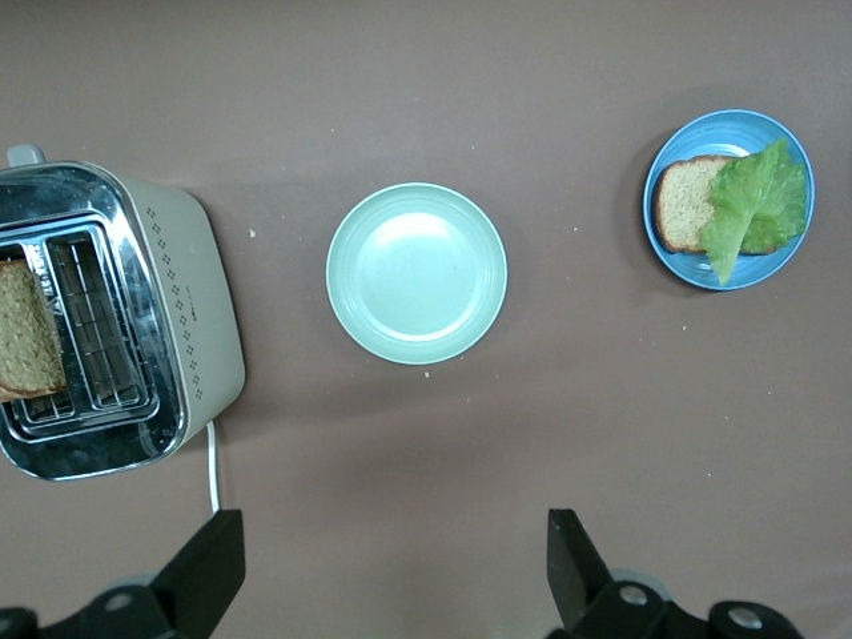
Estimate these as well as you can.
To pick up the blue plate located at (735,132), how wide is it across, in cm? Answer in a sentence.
I'd put it at 19.1 centimeters.
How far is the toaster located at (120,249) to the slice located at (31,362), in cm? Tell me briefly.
Estimated: 11.1 centimeters.
